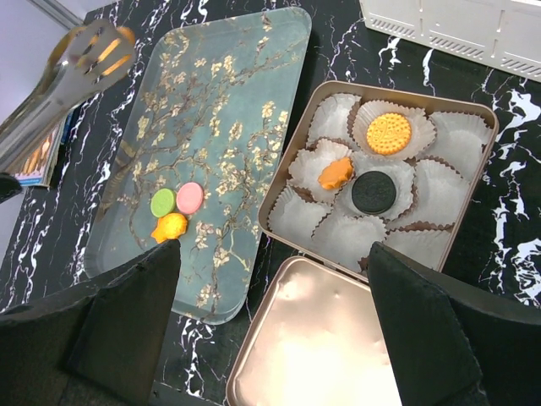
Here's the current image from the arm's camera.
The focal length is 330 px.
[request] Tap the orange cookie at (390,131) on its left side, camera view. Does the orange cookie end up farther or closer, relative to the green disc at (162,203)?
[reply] farther
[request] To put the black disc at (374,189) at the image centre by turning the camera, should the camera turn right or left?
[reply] right
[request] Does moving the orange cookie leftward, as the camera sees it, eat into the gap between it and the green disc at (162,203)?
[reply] yes
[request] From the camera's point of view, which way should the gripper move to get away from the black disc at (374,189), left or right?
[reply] left
